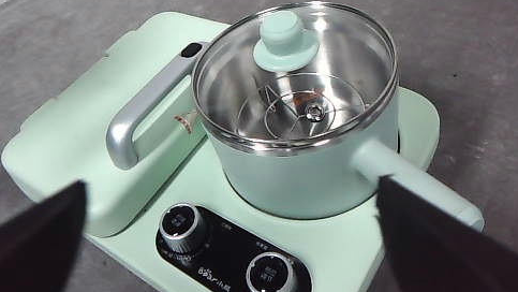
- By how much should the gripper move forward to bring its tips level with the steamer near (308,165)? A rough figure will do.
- Close to 0.18 m.
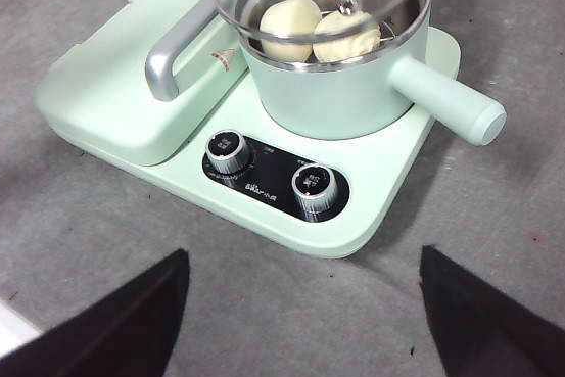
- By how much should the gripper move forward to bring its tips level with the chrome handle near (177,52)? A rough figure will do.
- Close to 0.28 m.
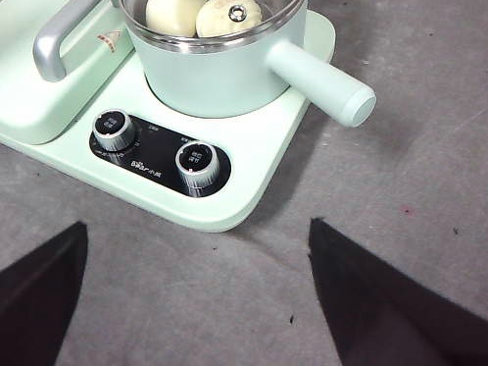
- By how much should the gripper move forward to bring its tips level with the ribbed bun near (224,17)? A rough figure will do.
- Close to 0.25 m.
